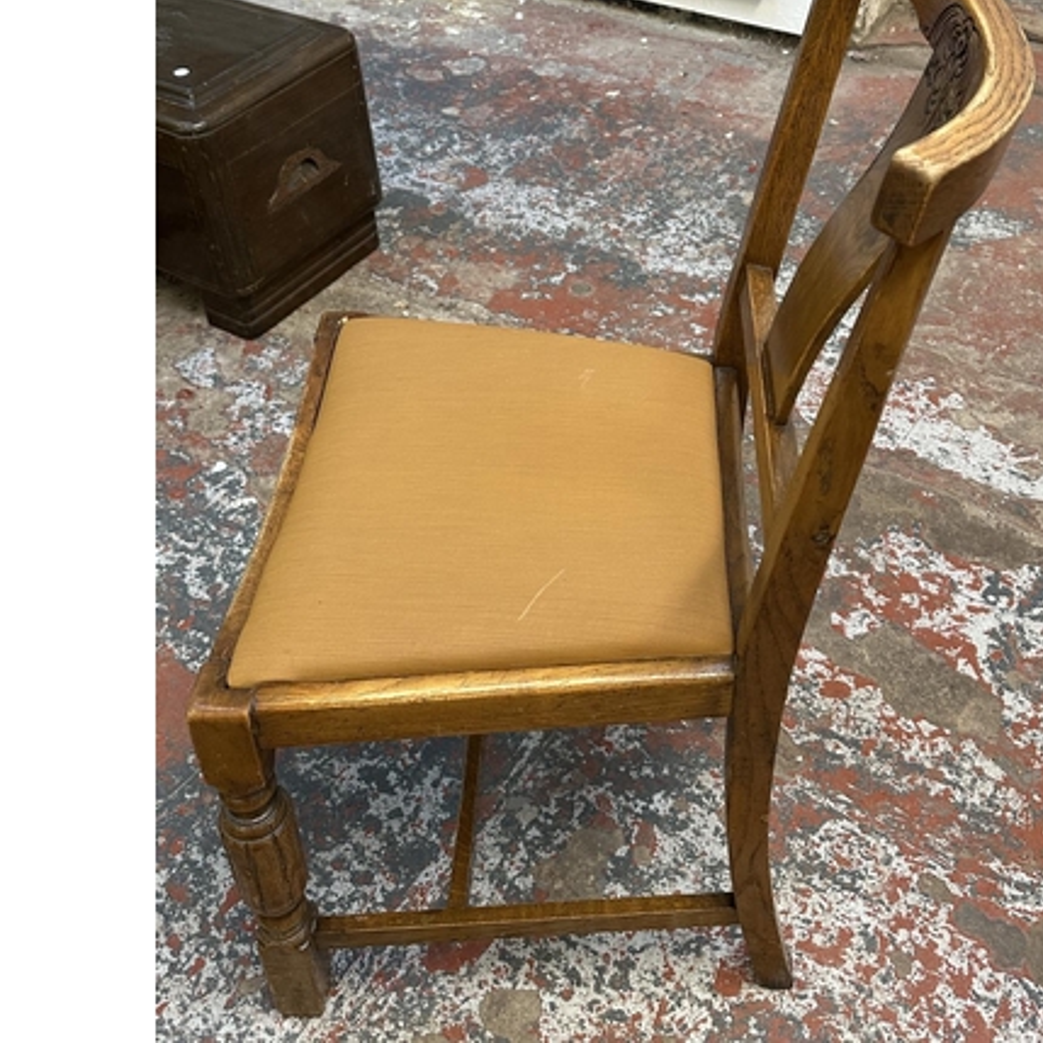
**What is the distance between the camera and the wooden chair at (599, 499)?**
About 1.692 m.

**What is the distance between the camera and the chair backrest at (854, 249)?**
About 1.528 m.

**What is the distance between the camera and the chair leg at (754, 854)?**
About 1.722 m.

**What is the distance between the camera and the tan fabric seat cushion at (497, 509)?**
About 1.681 m.

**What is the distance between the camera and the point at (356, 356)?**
About 1.866 m.

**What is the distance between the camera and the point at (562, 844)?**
About 1.966 m.

